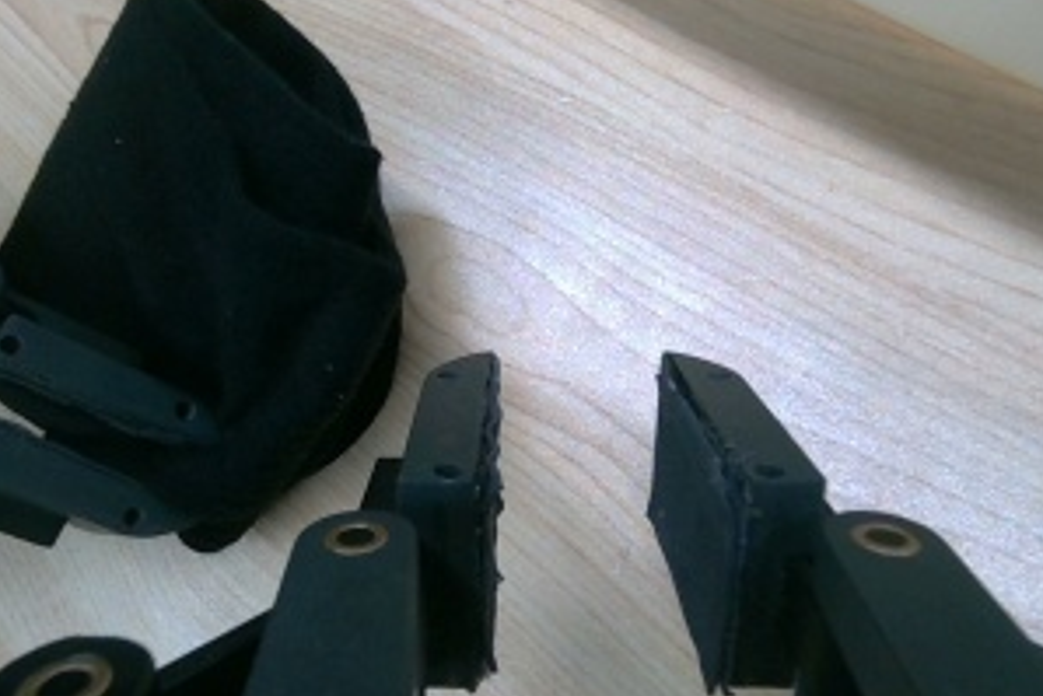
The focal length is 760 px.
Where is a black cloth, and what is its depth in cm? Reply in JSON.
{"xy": [197, 236], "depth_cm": 12.5}
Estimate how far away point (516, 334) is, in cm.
14.9
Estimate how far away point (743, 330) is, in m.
0.14
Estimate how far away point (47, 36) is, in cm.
22.5
